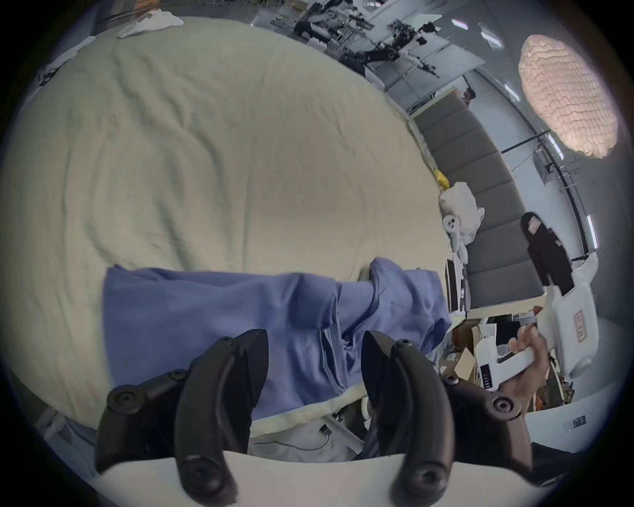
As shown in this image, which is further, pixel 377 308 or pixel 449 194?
pixel 449 194

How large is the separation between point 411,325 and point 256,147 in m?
0.303

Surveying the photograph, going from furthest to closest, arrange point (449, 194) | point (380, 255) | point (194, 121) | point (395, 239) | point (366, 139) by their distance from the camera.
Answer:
point (449, 194), point (366, 139), point (395, 239), point (380, 255), point (194, 121)

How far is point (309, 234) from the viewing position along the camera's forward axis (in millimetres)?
216

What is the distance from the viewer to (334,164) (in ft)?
0.918

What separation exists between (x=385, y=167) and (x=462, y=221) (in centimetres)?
41.7

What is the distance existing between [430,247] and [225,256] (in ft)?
1.518

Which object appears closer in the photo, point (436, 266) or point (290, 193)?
point (290, 193)

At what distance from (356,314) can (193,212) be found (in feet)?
0.609

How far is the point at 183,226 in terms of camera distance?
0.451ft

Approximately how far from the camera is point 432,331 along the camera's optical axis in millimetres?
231

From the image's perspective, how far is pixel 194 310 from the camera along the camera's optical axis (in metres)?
0.105

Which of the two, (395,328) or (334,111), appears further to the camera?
(334,111)

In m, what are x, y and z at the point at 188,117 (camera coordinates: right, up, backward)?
(-0.159, 0.169, -0.153)

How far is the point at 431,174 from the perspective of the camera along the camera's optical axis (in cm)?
64.7

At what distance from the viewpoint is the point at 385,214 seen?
0.329m

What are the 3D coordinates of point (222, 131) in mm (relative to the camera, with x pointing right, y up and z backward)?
(-116, 149, -177)

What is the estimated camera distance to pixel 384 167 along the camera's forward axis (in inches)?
15.23

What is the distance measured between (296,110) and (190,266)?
0.994ft

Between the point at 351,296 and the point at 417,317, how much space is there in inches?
4.50

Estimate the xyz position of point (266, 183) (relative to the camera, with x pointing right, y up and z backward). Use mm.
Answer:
(-58, 81, -199)

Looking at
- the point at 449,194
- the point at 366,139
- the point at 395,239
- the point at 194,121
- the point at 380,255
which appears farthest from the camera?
the point at 449,194

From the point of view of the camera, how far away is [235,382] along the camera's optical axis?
6.5 cm
